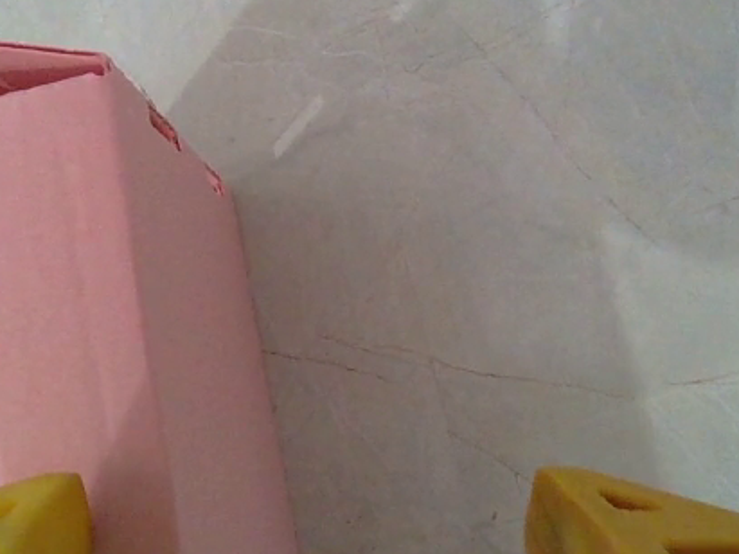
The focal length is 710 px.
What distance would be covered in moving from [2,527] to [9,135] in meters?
0.053

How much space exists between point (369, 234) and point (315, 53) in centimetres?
5.2

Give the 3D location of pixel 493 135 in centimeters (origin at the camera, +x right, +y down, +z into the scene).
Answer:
(2.9, -3.4, 17.1)

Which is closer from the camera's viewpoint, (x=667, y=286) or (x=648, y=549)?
(x=648, y=549)

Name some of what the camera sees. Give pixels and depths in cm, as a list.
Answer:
- pink panel (35, 351): 9.3 cm

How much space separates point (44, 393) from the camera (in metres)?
0.093

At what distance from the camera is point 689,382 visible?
0.156 m

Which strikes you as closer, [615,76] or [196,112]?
[615,76]

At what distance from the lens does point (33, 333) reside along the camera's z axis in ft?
0.306

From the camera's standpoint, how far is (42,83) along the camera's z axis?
0.104 m

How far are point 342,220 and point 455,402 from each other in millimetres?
54

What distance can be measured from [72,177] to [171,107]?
121mm

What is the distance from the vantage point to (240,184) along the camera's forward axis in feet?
0.652

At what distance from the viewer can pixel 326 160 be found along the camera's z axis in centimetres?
18.8

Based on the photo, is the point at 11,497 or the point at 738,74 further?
the point at 738,74

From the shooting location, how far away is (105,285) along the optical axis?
0.094m

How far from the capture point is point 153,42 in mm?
211

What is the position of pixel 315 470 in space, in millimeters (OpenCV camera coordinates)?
(-15, 51, 189)
